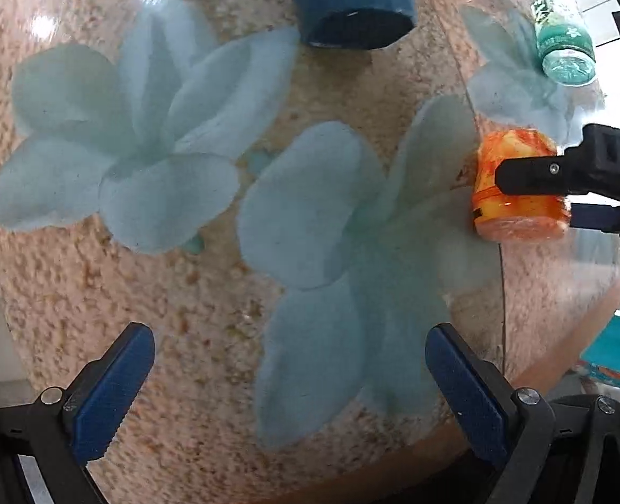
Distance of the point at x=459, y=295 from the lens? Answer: 8.0 inches.
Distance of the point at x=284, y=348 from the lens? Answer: 6.8 inches.
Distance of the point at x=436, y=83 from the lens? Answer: 7.3 inches.
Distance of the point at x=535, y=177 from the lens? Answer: 4.9 inches.
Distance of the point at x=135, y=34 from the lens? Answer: 5.1 inches.
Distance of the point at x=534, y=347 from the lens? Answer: 9.4 inches.
